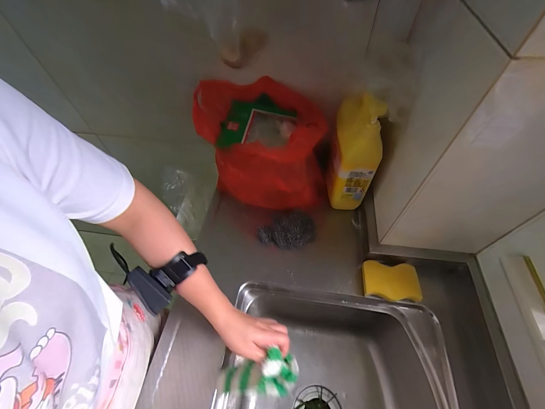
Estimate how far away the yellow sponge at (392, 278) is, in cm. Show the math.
Endpoints: (362, 279), (420, 284)
Physical size ~ 12.0 cm
Size in the image = sqrt((420 - 362)**2 + (284 - 279)**2) = 58 px
Focal length ~ 240 px
Distance = focal length * physical size / size in the image = 240 * 12.0 / 58 = 49.7 cm
